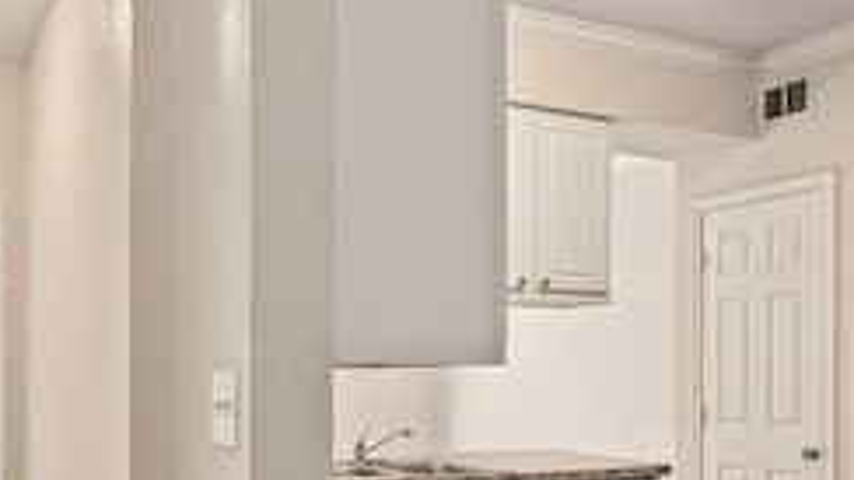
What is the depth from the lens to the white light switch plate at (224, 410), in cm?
151.3
